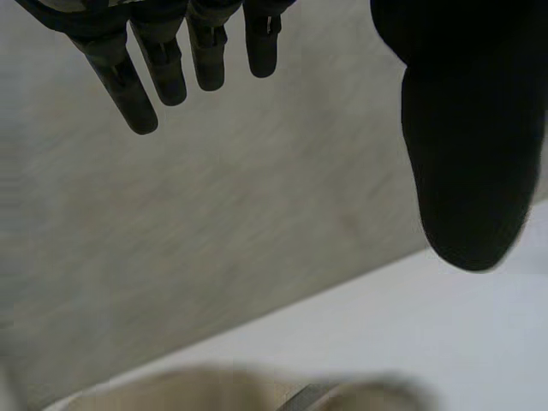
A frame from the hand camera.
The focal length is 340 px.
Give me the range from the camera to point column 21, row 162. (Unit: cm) 47.8 cm
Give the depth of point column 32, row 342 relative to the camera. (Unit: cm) 49.2 cm
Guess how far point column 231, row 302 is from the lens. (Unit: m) 0.580 m
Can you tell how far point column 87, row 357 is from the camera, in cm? 51.5 cm
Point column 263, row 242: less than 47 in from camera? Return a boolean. true
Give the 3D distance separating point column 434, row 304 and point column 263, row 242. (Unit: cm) 28.4 cm
